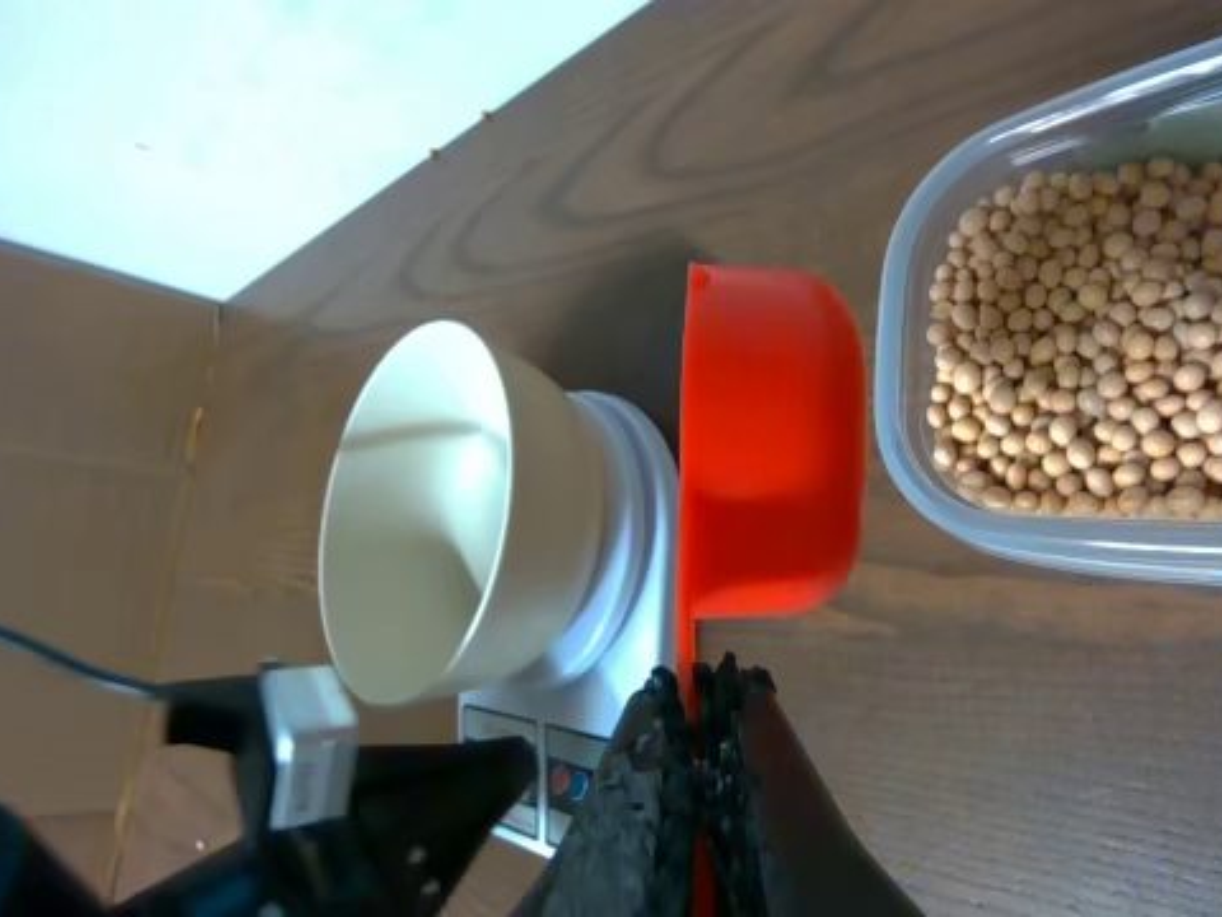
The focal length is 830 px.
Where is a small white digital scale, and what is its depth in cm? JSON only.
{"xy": [558, 704], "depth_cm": 38.5}
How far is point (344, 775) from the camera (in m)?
0.284
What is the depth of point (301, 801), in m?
0.275
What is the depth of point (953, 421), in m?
0.227
